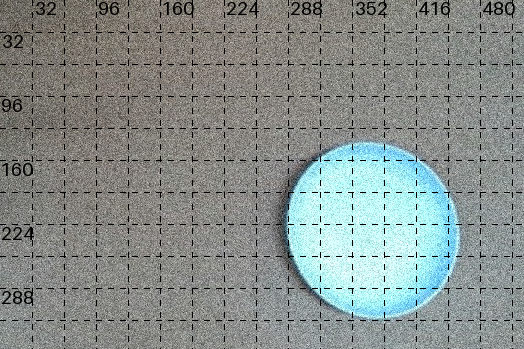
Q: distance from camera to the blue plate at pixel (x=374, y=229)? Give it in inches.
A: 24.0
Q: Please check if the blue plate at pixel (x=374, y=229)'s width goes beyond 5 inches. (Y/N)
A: Y.
